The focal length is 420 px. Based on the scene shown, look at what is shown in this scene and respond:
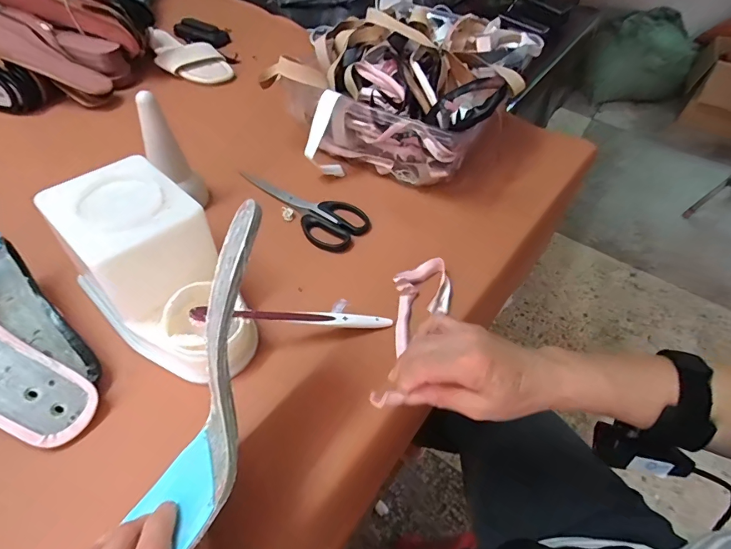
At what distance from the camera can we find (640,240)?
1587mm

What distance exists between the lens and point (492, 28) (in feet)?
1.878

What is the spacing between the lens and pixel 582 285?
1.493 m

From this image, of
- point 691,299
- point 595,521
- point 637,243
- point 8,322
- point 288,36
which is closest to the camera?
point 8,322

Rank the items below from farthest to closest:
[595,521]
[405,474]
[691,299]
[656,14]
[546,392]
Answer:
[656,14], [691,299], [405,474], [595,521], [546,392]

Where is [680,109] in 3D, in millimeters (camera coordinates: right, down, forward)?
(1301, -682, 1740)

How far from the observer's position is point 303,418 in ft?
1.215

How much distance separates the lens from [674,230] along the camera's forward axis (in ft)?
5.270

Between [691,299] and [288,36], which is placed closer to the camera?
[288,36]

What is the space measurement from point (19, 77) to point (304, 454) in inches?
25.76

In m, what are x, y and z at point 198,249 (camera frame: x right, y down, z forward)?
(-0.149, -0.022, 0.377)

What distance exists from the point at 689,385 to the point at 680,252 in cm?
157.0

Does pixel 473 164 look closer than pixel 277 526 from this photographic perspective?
No

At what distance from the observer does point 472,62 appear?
0.540 meters

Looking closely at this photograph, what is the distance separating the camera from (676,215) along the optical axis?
1.622 metres

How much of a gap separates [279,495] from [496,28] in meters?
0.610

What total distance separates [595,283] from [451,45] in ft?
3.980

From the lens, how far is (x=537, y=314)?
1413 mm

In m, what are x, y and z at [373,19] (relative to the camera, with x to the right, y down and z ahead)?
(0.011, -0.353, 0.584)

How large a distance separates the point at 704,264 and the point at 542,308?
0.660 m

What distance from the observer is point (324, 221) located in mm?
514

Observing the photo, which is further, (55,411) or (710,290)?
(710,290)

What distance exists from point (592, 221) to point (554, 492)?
4.638 ft
